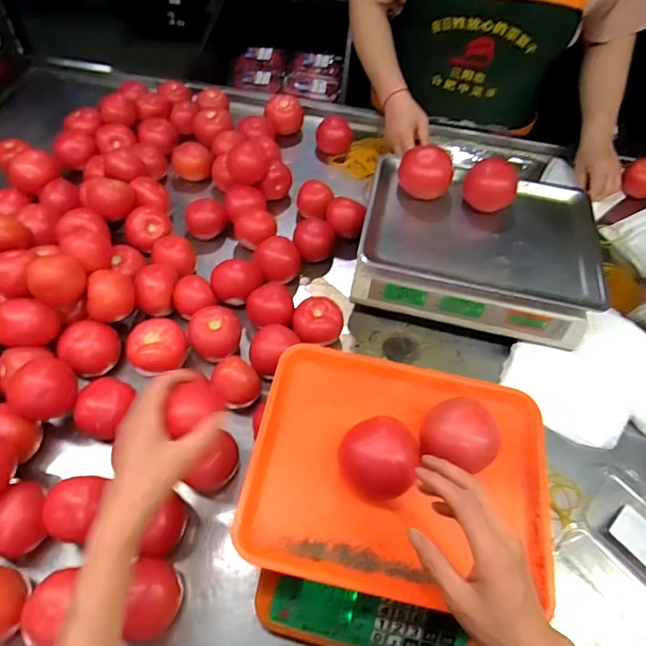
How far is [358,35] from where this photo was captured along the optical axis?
862 mm

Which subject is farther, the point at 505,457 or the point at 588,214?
the point at 588,214

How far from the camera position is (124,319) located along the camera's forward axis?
2.213ft

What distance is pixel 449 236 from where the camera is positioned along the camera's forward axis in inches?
28.05

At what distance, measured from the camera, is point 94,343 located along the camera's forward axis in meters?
0.61

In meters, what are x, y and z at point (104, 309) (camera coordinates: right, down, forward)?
(-0.293, -0.018, 0.609)

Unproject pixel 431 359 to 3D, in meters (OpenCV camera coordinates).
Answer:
(0.161, 0.054, 0.680)

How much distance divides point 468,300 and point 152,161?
627mm

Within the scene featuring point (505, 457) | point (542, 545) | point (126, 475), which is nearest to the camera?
point (126, 475)

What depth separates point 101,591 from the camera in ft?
1.10

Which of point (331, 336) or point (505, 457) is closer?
point (505, 457)

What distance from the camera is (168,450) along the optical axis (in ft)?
1.28

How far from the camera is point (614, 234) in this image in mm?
868

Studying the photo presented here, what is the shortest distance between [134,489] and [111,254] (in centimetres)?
39.8

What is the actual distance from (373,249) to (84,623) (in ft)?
1.72

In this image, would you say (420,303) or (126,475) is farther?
(420,303)

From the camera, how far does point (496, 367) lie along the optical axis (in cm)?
68.4

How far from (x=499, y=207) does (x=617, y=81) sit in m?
0.44

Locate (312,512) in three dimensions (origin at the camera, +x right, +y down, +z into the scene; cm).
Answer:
(-1.1, 18.4, 44.5)

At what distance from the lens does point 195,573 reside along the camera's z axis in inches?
20.02

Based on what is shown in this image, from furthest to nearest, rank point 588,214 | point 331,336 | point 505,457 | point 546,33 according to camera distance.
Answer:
point 546,33 → point 588,214 → point 331,336 → point 505,457

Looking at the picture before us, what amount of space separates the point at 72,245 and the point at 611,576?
78.3cm

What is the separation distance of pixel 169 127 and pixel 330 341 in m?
0.56
